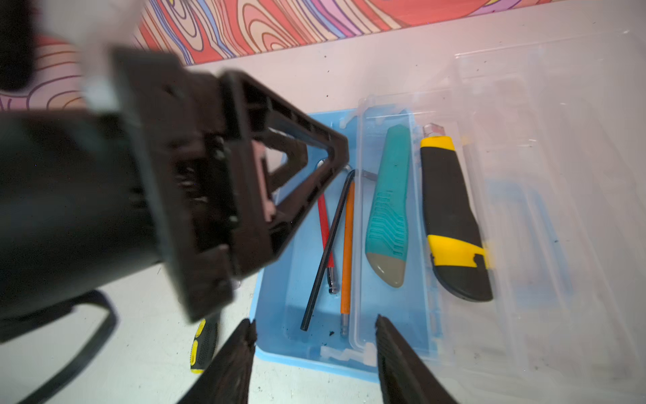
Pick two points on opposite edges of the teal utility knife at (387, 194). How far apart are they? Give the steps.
True size ≈ 15.4 cm
Edge pixels: (385, 281), (390, 127)
Size in pixels = sqrt((390 - 385)^2 + (281 - 127)^2) = 154 px
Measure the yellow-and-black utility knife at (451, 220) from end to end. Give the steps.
True size ≈ 16.2 cm
Edge pixels: (432, 123), (467, 300)
Size in pixels = sqrt((467 - 432)^2 + (300 - 123)^2) = 180 px
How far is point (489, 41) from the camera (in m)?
0.380
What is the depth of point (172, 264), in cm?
5.5
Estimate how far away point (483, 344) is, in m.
0.213
